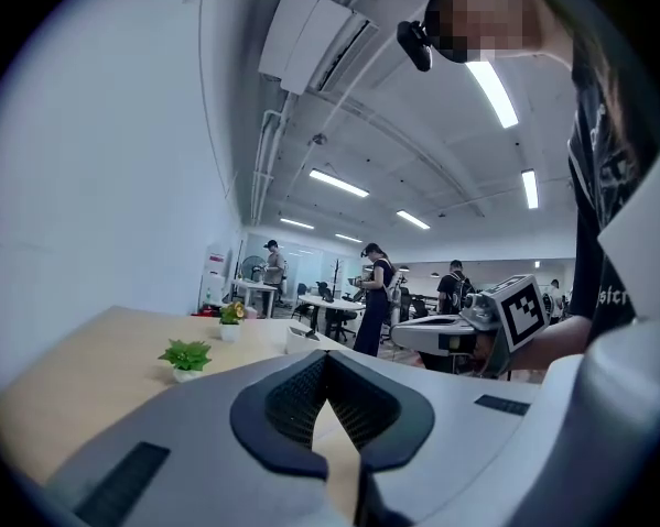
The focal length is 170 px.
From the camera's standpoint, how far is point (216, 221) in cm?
231.2

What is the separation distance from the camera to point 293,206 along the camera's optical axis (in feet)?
18.583

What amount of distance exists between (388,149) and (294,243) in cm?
381.4

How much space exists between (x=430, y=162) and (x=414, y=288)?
158.87 inches

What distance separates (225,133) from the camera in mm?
1496

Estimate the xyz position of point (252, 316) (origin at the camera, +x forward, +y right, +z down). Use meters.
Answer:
(1.894, -0.955, 0.656)

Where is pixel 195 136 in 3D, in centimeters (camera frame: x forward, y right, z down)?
(90.7, -106.0, -101.5)

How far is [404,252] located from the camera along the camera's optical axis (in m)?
5.616

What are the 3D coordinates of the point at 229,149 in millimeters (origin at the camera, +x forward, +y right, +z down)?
(1888, -1424, -1648)

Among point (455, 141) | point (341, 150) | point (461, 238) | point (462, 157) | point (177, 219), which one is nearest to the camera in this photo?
point (177, 219)

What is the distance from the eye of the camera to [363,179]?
13.392 feet

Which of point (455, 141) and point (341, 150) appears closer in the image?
point (455, 141)

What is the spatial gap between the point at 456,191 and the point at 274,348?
4654 mm

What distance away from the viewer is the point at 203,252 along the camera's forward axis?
6.412 feet

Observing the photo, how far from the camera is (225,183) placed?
224.0 cm

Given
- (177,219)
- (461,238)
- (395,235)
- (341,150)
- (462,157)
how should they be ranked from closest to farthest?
(177,219)
(462,157)
(341,150)
(461,238)
(395,235)

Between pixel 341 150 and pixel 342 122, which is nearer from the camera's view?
pixel 342 122

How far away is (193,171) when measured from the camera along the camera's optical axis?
1105 millimetres

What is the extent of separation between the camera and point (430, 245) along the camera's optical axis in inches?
206.21

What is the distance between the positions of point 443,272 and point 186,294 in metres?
6.325

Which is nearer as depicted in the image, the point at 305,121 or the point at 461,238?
the point at 305,121

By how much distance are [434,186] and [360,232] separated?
3223 mm

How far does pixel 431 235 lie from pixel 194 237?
20.839 ft
